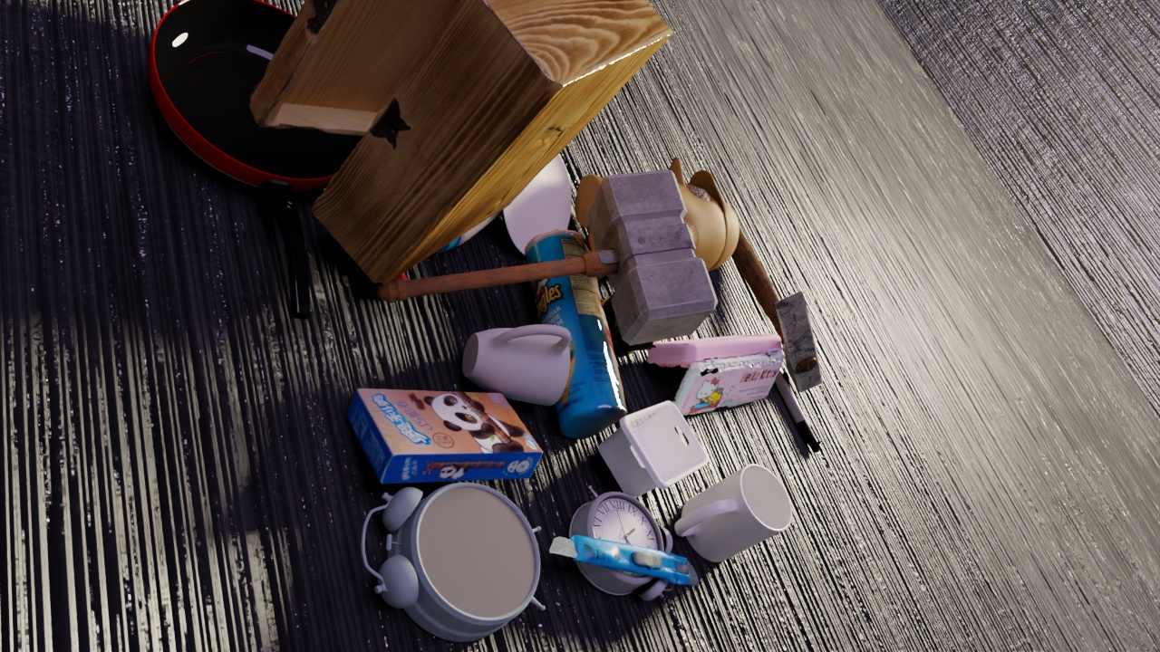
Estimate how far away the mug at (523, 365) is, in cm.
80.2
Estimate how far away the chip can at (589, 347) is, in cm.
89.6
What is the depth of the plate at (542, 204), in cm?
97.3
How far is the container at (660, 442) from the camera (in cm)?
86.5
